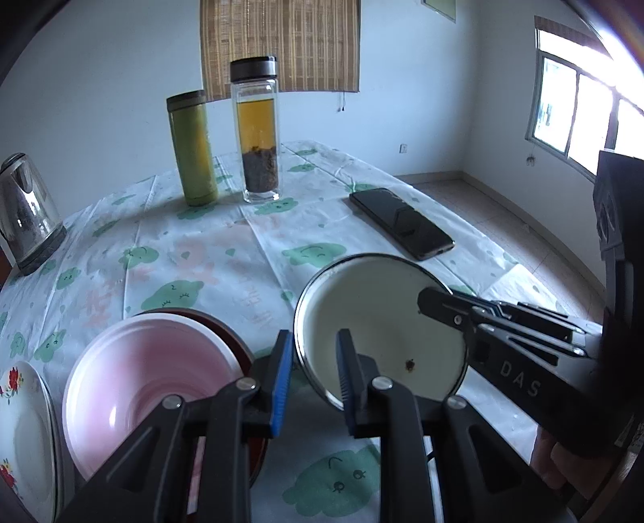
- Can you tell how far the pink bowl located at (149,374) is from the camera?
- The pink bowl located at (149,374) sits about 12.8 cm away.
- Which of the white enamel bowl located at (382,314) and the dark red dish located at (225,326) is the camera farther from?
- The white enamel bowl is more distant.
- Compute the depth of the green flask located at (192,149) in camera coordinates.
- It's roughly 30.1 cm from the lens.
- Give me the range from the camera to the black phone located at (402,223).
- Close to 30.7 cm.
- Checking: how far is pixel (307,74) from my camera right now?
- Close to 134.5 cm.
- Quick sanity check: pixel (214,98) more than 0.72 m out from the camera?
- Yes
